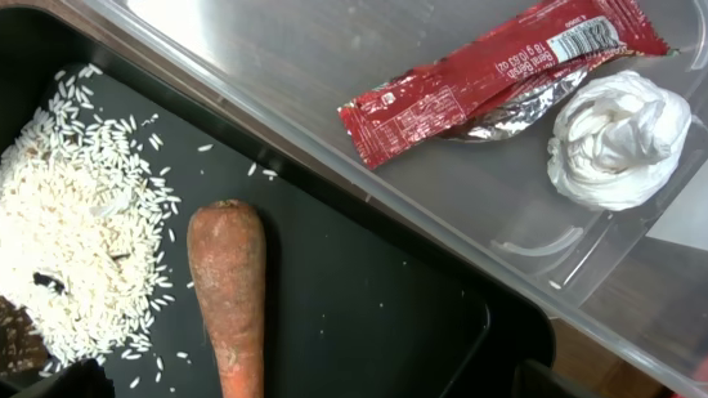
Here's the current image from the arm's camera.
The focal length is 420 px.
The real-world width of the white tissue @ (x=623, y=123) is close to 48 millimetres.
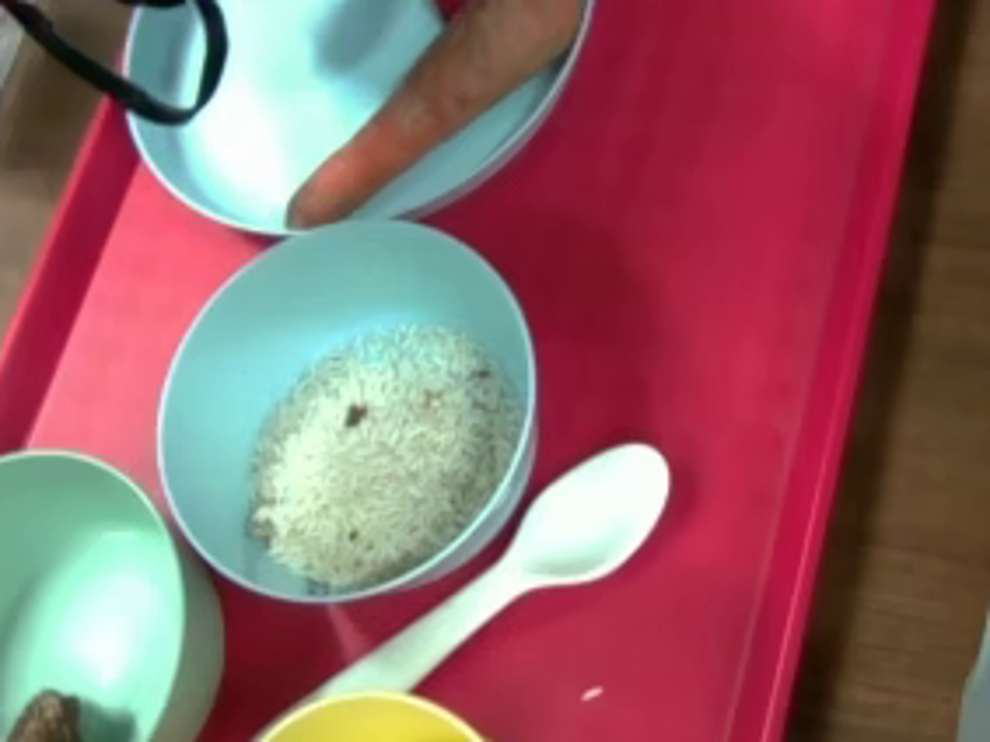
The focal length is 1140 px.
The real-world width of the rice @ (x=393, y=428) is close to 92 millimetres.
